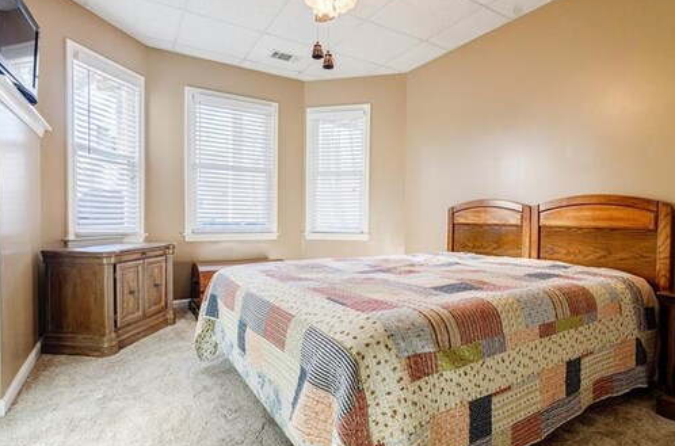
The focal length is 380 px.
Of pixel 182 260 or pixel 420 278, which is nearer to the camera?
pixel 420 278

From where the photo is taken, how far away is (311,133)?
4.86 m

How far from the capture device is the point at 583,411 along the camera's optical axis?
1842 millimetres

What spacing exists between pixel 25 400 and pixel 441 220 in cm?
360

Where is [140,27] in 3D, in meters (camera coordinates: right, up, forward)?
(-1.84, 1.82, 3.56)

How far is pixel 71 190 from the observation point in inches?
124

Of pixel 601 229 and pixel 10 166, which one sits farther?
pixel 601 229

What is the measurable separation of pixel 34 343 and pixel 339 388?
2.67m

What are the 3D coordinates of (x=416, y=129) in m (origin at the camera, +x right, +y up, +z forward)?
(0.93, 1.08, 4.37)

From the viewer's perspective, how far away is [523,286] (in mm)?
1787

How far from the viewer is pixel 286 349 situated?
4.74 feet

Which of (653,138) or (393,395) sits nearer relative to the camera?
(393,395)

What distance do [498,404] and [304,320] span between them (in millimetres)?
807

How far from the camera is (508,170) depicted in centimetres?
335

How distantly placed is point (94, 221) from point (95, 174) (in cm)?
43

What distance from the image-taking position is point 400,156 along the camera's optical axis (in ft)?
15.0

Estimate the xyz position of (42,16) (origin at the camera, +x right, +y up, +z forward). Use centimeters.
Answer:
(-222, 155, 288)

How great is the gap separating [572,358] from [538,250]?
1473 mm

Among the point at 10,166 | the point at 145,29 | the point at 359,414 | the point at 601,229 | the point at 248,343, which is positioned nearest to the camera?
the point at 359,414

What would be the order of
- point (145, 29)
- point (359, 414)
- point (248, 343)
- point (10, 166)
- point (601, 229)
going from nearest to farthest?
point (359, 414)
point (248, 343)
point (10, 166)
point (601, 229)
point (145, 29)

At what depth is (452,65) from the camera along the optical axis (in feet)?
12.9

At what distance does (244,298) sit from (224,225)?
2.73 m

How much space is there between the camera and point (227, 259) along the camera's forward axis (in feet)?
14.7
